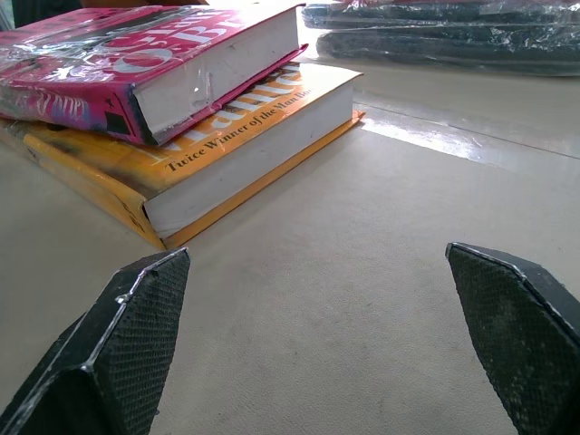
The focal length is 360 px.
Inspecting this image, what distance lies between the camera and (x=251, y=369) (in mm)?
125

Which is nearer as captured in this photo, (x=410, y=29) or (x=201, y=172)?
(x=201, y=172)

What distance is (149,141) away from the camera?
0.178m

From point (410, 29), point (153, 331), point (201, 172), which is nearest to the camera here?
point (153, 331)

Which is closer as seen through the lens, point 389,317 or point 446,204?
point 389,317

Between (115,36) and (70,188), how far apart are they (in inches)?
4.22

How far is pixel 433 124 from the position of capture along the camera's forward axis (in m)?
0.242

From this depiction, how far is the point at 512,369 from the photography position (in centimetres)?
7.1

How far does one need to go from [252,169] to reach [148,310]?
13.0 centimetres

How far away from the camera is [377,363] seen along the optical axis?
0.120m

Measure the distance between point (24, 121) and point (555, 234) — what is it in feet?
1.024

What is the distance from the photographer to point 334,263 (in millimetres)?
156

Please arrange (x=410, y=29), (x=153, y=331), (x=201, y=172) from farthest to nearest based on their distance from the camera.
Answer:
(x=410, y=29), (x=201, y=172), (x=153, y=331)

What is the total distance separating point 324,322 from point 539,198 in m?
0.122

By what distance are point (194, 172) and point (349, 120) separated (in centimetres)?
13.2

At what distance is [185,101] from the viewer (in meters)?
0.188

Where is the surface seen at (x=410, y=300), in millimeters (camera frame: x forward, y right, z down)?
(137, 48, 31)

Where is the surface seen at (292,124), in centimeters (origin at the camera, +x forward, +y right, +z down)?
(20.5, 0.4, -5.4)

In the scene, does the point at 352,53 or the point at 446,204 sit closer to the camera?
the point at 446,204

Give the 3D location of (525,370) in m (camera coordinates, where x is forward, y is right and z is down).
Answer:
(0.067, 0.045, 0.029)

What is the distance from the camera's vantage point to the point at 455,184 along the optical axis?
185mm

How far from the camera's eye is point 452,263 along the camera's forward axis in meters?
0.099

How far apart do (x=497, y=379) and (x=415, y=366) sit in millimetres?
44
